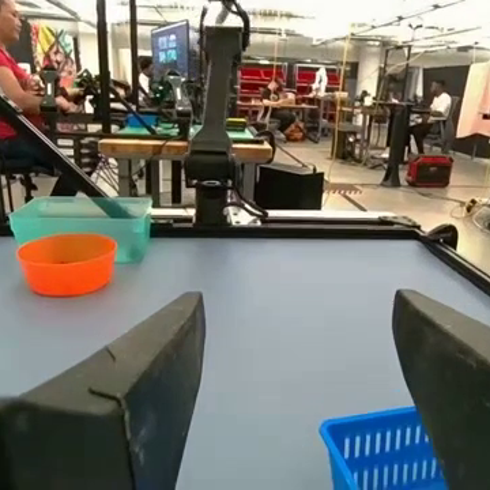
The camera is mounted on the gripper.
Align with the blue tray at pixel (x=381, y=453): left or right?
right
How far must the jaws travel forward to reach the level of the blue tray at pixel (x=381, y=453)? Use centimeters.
11.4 centimeters
